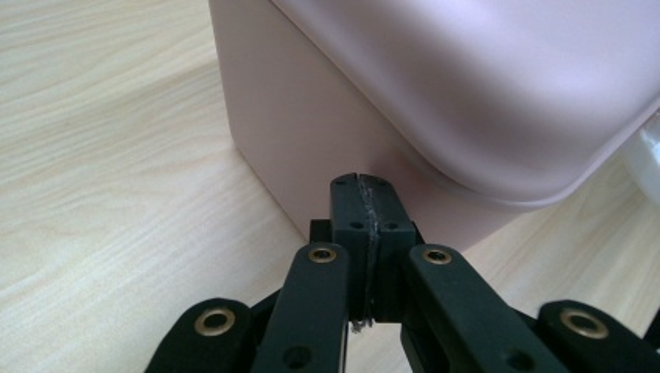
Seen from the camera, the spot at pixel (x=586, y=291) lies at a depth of 0.209m.
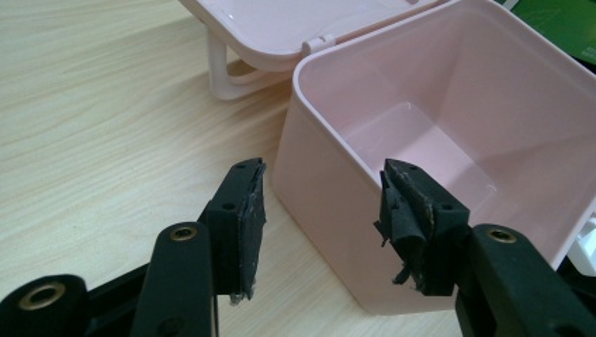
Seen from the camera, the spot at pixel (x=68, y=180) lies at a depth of 0.236m.
